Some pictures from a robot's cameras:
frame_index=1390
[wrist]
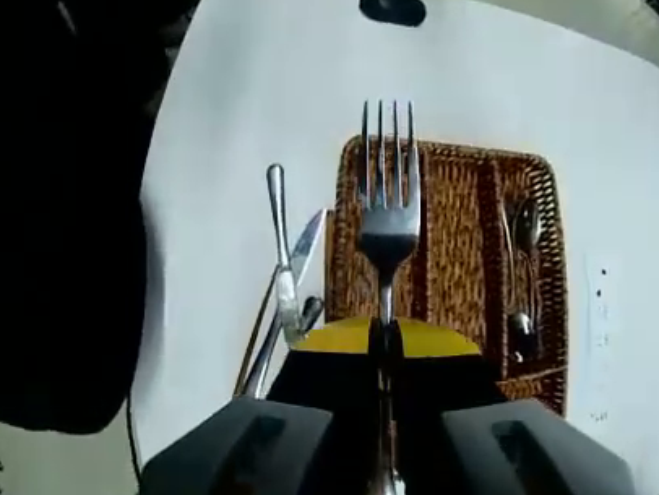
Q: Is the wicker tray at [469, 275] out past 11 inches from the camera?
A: yes
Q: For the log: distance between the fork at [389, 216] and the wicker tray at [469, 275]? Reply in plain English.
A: They're about 10.3 inches apart.
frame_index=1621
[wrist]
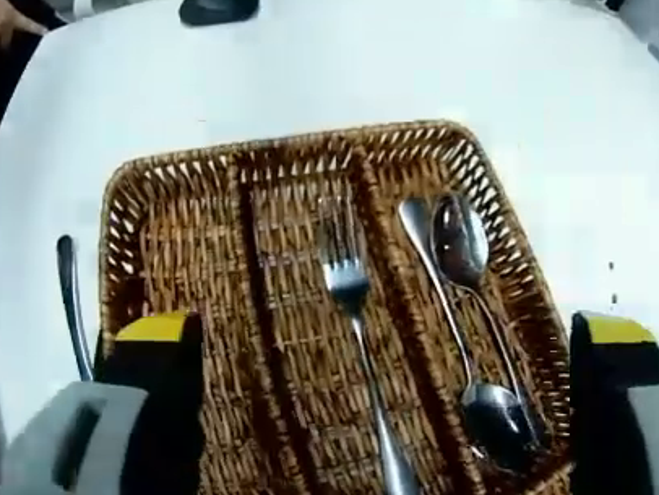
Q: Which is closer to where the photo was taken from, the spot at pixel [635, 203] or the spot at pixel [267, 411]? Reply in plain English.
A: the spot at pixel [267, 411]
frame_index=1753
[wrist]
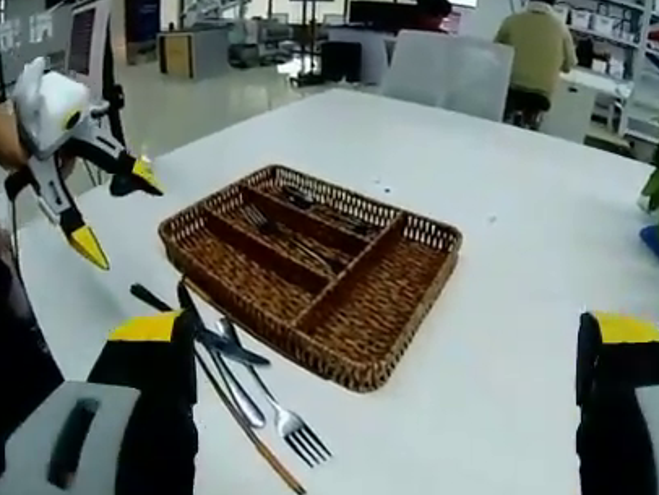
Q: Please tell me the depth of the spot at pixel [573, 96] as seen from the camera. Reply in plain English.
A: Roughly 79.1 inches.
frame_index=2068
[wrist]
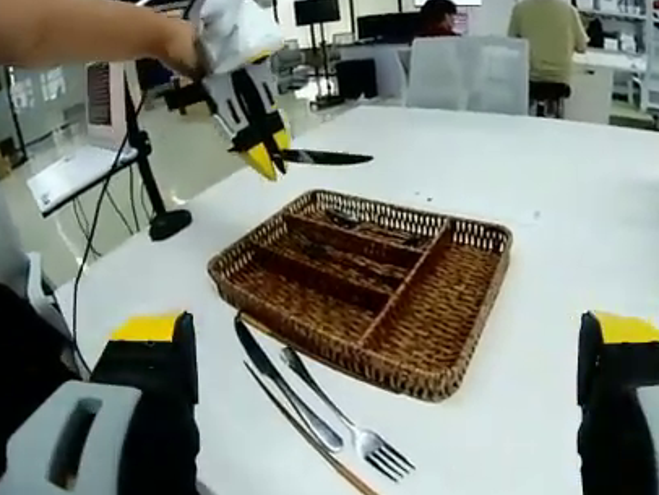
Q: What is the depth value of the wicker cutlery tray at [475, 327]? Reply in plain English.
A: The wicker cutlery tray at [475, 327] sits about 12.5 inches away.
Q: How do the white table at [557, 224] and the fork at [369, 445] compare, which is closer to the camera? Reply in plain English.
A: The nearer one is the fork.
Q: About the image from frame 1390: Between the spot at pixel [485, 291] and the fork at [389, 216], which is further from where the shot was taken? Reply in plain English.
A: The spot at pixel [485, 291] is deeper.
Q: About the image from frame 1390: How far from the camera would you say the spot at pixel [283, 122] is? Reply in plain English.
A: Approximately 15.2 inches.
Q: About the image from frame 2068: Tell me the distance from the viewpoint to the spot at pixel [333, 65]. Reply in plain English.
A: Approximately 177.5 inches.
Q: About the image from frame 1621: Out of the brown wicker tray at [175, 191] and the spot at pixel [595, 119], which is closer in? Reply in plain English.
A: I'd say the brown wicker tray at [175, 191].
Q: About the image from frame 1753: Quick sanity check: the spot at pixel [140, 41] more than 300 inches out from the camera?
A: no
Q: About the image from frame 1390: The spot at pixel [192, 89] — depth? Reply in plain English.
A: It's roughly 15.1 inches from the lens.
